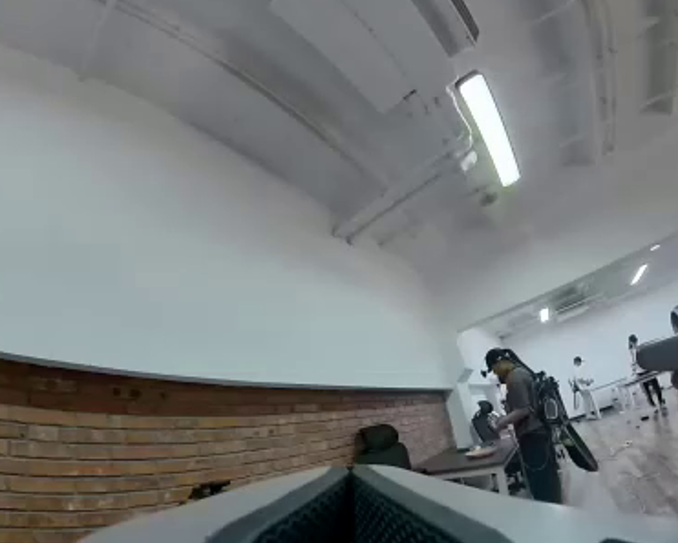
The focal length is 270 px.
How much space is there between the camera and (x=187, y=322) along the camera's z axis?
1081mm

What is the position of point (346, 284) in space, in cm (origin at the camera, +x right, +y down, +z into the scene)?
(5.8, 10.0, 223.0)

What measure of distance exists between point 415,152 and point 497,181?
87.2 cm

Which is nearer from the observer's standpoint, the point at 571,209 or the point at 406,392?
the point at 406,392

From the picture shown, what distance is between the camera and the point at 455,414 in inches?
111.06

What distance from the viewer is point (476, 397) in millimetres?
3196

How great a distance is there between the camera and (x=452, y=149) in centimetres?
191.3

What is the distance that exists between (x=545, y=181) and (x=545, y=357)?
374.8 centimetres

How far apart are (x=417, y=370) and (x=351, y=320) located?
0.977 meters

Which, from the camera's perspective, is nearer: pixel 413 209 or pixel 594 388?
pixel 413 209

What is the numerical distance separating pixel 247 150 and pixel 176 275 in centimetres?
129.8

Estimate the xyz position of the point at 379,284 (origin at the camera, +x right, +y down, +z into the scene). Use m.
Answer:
(0.391, 0.119, 2.693)

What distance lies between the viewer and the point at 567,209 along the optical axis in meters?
2.830

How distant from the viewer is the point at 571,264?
103.31 inches

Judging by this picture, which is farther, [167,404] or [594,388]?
[594,388]

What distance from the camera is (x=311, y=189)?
8.153 ft

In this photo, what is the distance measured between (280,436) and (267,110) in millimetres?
2074

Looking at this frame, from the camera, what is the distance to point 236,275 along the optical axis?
4.689ft

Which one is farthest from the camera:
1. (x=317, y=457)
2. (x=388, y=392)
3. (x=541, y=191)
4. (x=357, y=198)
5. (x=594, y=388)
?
(x=594, y=388)

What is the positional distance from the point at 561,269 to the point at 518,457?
2.131m

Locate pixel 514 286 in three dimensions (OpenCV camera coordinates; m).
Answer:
(2.105, 0.106, 3.009)

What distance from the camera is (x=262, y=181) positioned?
2059 mm

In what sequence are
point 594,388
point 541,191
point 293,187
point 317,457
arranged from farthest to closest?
point 594,388 > point 541,191 > point 293,187 > point 317,457
